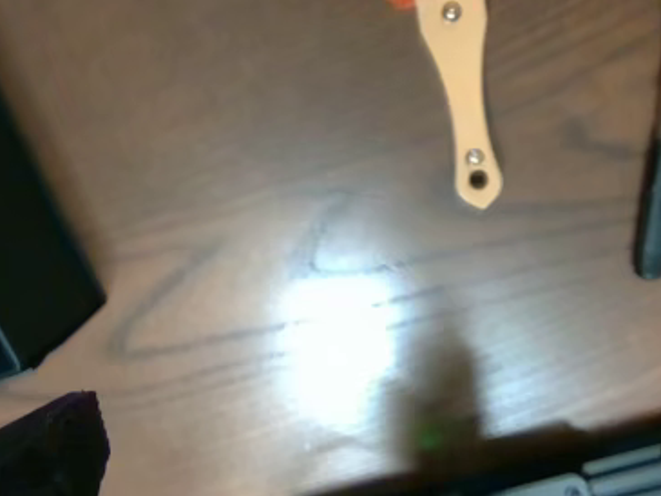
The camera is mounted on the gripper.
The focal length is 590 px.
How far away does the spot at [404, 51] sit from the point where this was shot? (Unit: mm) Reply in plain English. The camera sees the spot at [404, 51] at a depth of 309 mm.
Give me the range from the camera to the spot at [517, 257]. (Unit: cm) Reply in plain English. Seen from the camera, the spot at [517, 257] lies at a depth of 33.8 cm.
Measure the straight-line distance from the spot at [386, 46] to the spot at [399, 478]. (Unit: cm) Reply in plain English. The straight-line distance between the spot at [386, 46] and the spot at [399, 478] is 28.0 cm.
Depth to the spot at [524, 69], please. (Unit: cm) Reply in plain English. The spot at [524, 69] is at a depth of 30.3 cm.
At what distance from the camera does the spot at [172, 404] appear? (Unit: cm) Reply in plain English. The spot at [172, 404] sits 40.5 cm from the camera.
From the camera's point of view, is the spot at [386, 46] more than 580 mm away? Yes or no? No
